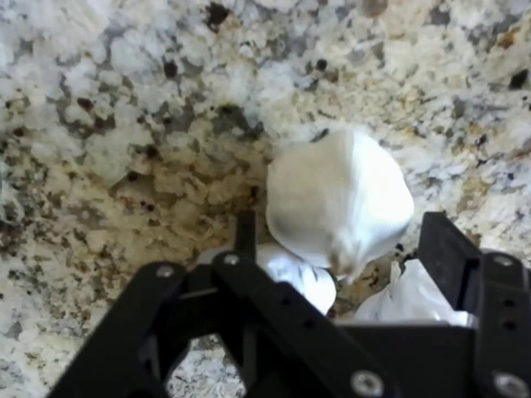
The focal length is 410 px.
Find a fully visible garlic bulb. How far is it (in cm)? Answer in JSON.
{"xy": [339, 193], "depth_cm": 14.9}
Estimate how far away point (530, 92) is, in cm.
17.2
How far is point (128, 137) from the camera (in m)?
0.179
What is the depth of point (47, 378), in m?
0.235
